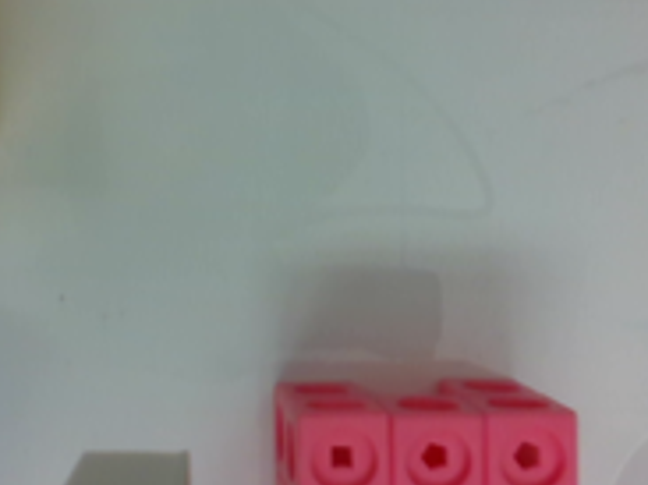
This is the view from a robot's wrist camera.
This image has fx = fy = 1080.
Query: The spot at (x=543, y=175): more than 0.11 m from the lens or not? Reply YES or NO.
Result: YES
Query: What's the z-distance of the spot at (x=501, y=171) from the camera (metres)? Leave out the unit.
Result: 0.272
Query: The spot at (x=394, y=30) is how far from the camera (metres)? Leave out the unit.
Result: 0.267
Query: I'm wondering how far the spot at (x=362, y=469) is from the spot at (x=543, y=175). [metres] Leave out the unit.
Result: 0.090
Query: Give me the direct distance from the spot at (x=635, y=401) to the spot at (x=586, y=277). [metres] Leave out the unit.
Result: 0.033
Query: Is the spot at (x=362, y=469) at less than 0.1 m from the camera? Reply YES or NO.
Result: NO
